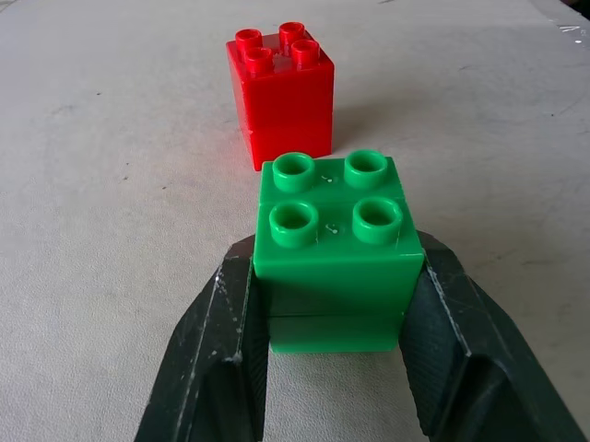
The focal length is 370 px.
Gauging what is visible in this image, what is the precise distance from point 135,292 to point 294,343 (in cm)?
5.7

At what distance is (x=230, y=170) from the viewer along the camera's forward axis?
154 mm

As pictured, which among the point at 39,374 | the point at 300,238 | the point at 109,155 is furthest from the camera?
the point at 109,155

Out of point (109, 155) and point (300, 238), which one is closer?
point (300, 238)

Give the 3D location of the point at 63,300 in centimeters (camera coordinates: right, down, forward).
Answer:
(-7.4, 2.5, 11.5)

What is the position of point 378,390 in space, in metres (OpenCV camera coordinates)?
(0.019, 0.039, 0.083)

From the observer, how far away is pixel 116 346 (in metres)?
0.103

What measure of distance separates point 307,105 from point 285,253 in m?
0.084

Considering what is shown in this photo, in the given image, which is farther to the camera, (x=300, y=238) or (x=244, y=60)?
(x=244, y=60)

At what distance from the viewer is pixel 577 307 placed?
100 mm

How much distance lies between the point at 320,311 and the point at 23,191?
144 millimetres

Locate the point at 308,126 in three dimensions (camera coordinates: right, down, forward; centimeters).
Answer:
(0.5, -3.8, 14.4)

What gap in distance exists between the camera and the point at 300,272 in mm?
71

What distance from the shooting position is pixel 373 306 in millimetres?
79

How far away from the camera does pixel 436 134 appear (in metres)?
0.161

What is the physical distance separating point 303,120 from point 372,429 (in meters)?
0.107

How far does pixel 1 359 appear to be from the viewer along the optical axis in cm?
10.2

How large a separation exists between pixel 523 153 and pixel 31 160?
0.717 feet

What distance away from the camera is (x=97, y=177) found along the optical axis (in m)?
0.156

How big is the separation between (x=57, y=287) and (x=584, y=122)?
8.85 inches

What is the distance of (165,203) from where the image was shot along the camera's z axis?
0.467ft

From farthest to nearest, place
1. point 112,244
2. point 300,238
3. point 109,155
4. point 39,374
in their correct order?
1. point 109,155
2. point 112,244
3. point 39,374
4. point 300,238
